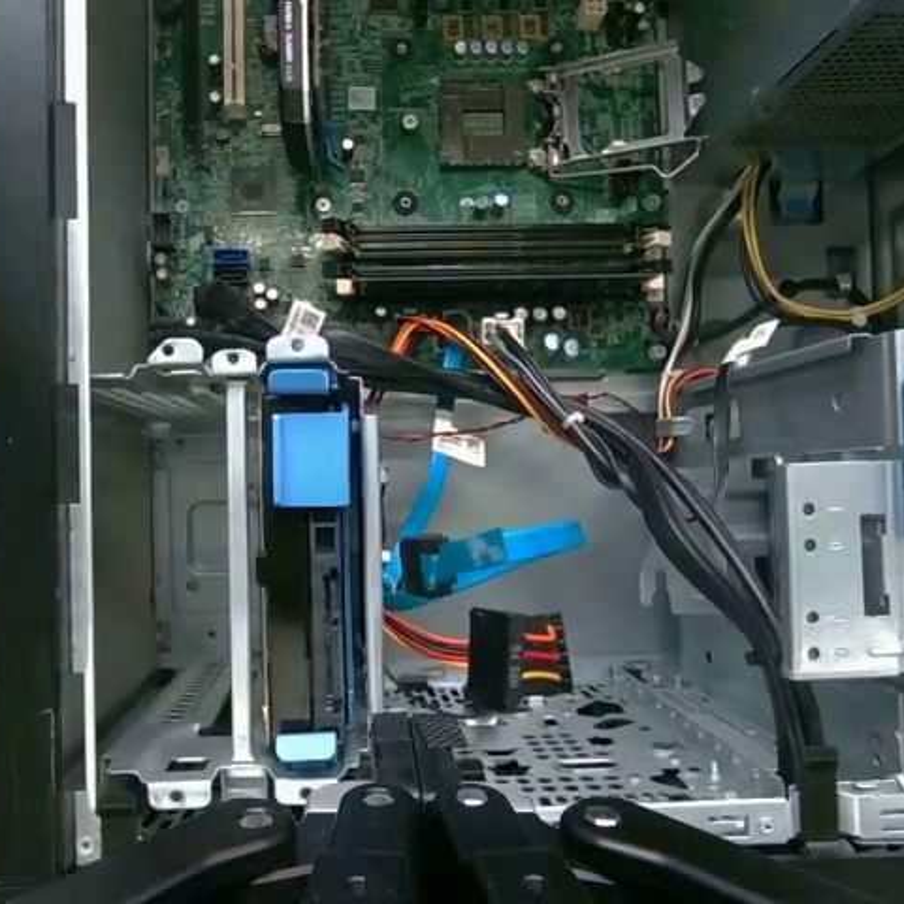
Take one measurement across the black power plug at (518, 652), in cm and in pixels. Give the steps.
Physical size ≈ 2.4 cm
Endpoints: (518, 613), (518, 710)
Apparent size = 710 - 613 = 97 px
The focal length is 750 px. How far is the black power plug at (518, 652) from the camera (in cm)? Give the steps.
Depth = focal length × physical size / apparent size = 750 × 2.4 / 97 = 18.6 cm
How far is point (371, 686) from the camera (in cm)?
21.7
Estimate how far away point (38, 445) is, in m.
0.191
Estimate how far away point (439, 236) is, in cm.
34.5
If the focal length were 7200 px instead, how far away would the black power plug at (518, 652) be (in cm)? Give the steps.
Depth = focal length × physical size / apparent size = 7200 × 2.4 / 97 = 178.1 cm
